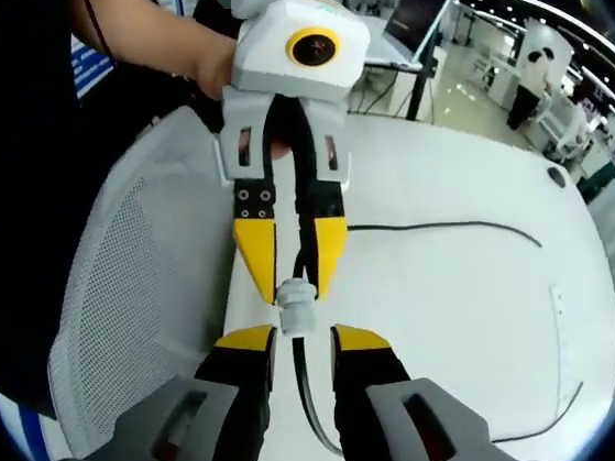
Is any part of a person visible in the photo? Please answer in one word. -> Yes
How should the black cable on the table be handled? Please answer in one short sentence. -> Move it gently, without pulling it taut or bending it sharply.
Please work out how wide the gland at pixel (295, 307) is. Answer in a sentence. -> A gripper closing on the gland at pixel (295, 307) needs an opening of about 18 millimetres.
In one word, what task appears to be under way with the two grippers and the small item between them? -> Handover
